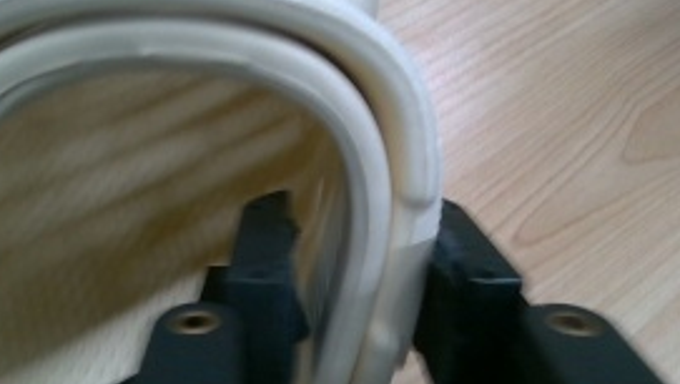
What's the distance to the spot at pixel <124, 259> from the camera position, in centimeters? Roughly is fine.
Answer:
It's roughly 14 cm from the lens.
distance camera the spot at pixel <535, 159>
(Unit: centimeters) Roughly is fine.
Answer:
That's 20 cm.
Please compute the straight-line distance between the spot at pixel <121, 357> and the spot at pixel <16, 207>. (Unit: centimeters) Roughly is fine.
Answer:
~5 cm
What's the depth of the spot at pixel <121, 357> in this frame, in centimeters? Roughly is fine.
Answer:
14 cm from the camera.
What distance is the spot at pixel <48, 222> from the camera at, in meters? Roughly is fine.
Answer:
The depth is 0.13 m.
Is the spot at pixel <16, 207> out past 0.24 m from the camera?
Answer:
no
